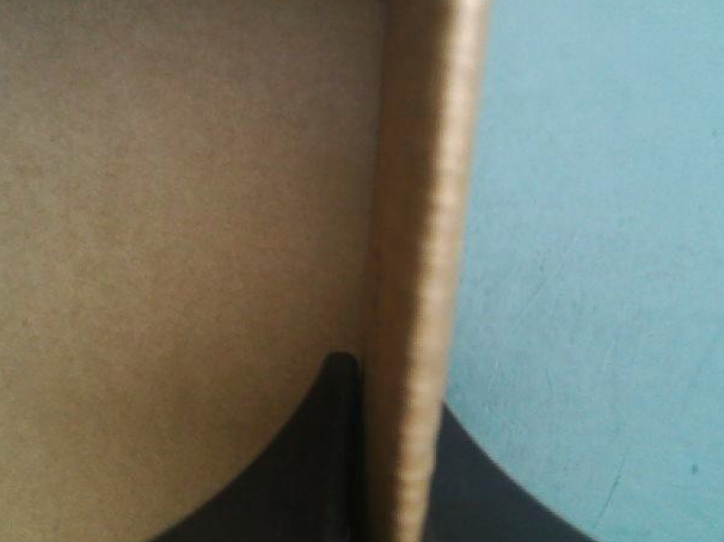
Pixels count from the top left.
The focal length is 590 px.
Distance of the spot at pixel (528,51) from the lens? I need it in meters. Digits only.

0.308

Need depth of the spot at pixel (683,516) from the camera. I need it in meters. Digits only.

0.272

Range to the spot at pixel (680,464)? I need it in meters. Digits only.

0.275

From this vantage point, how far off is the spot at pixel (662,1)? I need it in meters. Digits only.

0.311

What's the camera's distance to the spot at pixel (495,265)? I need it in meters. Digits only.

0.291

